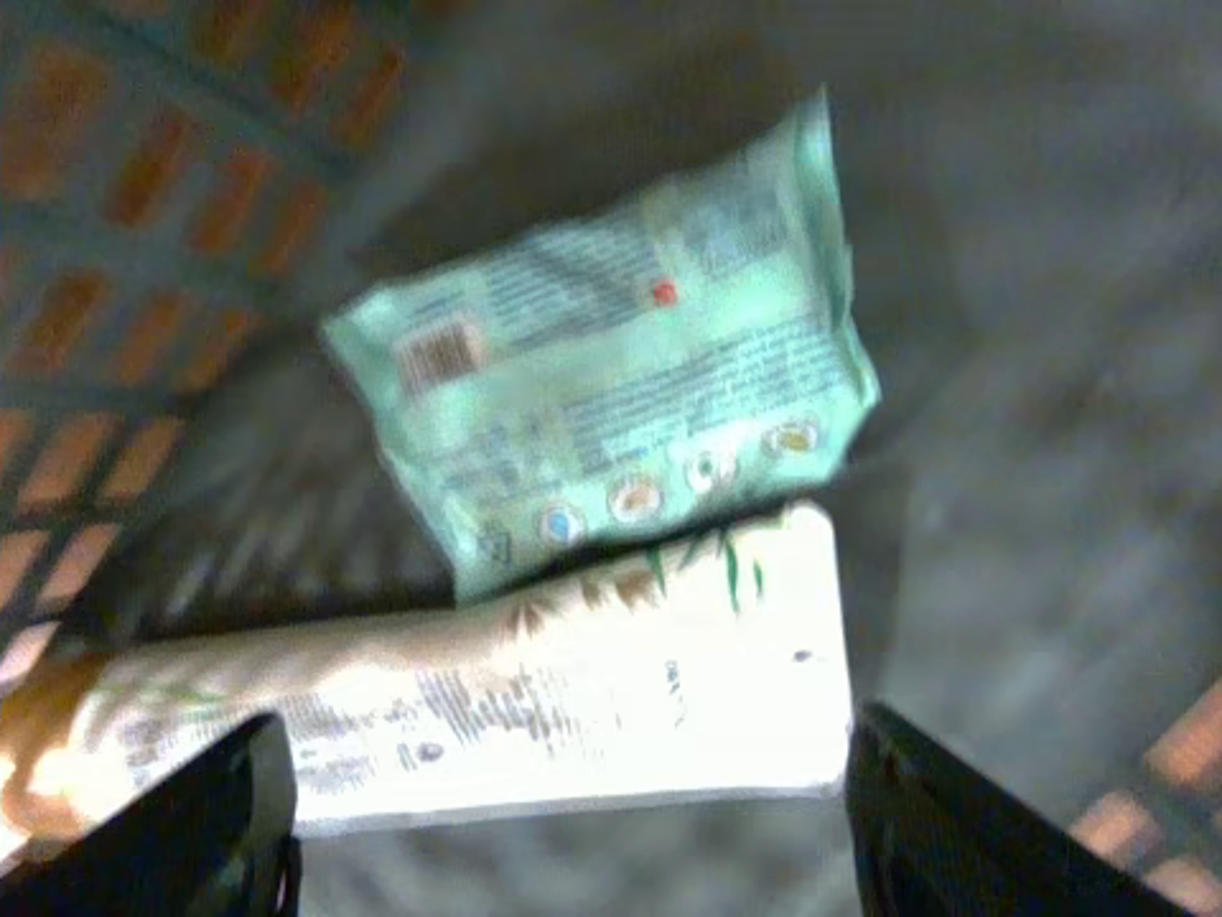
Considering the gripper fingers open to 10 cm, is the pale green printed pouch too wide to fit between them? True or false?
false
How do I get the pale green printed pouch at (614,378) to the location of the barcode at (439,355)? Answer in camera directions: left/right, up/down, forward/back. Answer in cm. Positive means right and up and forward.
-4.1, +0.7, +1.3
